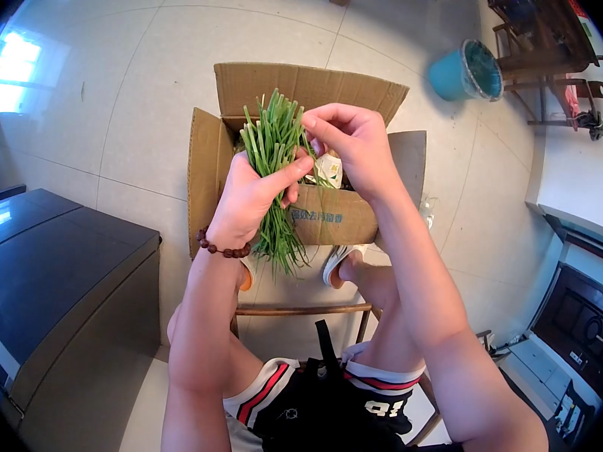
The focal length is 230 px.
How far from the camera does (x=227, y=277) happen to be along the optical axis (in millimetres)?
266

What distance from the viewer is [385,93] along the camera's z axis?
37.5 cm

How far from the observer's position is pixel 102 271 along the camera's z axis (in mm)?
671

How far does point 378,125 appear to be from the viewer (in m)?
0.22

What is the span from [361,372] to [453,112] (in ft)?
3.52

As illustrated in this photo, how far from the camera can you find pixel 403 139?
0.42 meters

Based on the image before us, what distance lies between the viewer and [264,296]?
35.88 inches

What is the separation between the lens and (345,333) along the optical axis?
1041mm

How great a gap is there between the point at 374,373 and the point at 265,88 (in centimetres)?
59.4

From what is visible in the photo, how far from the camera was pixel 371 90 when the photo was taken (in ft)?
1.22

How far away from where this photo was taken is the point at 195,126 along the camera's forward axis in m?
0.31

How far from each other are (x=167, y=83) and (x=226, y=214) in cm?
75.2

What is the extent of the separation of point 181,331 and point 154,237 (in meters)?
0.61

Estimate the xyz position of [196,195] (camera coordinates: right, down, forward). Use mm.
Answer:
(-178, -50, 362)

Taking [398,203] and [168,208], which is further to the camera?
[168,208]

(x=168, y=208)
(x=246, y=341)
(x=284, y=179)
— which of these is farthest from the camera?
(x=246, y=341)

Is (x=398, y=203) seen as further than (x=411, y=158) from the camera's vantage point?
No

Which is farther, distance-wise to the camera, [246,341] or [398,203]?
[246,341]

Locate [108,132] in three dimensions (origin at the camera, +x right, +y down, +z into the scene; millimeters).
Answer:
(-765, -365, 623)

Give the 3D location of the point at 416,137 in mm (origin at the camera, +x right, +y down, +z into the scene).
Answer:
(222, -169, 383)

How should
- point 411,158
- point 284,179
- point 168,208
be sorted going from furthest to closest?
1. point 168,208
2. point 411,158
3. point 284,179

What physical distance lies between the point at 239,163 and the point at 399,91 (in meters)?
0.35

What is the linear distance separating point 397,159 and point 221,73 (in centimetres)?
38.8
